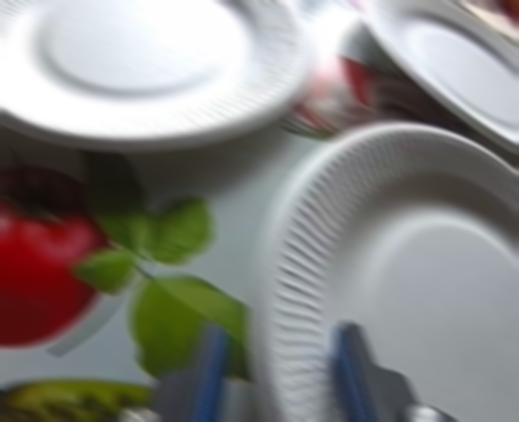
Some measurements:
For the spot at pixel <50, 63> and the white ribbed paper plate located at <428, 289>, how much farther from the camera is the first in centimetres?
That's about 2.4 centimetres.
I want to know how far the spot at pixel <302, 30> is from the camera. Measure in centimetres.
I'd estimate 21.4 centimetres.
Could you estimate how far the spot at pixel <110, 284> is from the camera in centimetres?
About 13.2 centimetres.
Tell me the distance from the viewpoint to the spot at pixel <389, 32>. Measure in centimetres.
It's roughly 23.3 centimetres from the lens.
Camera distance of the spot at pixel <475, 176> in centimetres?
Around 17.6 centimetres.
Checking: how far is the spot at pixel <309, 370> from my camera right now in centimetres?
11.7 centimetres.
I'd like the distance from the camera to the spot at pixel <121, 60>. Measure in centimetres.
I'd estimate 18.6 centimetres.
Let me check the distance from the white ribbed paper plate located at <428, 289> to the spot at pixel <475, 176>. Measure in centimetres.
6.2 centimetres or so.
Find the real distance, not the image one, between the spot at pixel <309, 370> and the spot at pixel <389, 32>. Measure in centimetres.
Straight line: 20.1 centimetres.
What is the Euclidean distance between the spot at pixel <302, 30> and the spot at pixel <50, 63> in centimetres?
Around 12.8 centimetres, point to point.
